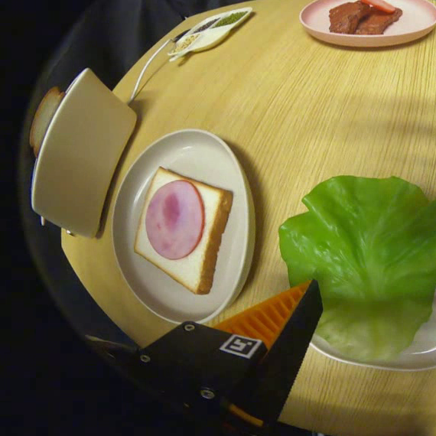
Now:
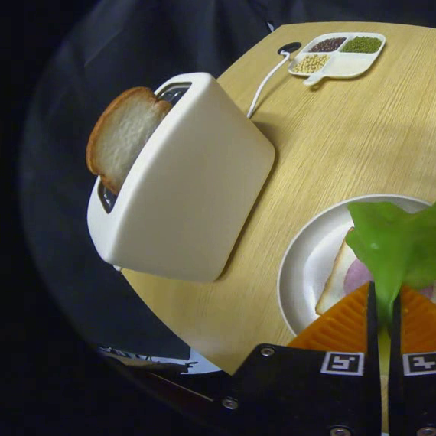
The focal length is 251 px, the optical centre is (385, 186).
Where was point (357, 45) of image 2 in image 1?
[226, 20]
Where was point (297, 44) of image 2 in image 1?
[189, 29]
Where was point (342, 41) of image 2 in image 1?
[217, 20]
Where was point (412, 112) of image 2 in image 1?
[243, 62]
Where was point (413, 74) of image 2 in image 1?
[261, 32]
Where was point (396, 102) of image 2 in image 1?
[234, 57]
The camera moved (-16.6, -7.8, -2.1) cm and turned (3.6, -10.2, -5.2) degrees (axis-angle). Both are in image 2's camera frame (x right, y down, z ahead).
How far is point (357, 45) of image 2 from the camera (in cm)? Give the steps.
Match in image 1: (226, 20)
Lens distortion: too large to triangulate
Estimated depth ≈ 39.3 cm
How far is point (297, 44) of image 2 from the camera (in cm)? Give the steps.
Match in image 1: (189, 29)
Lens distortion: too large to triangulate
Estimated depth ≈ 44.8 cm
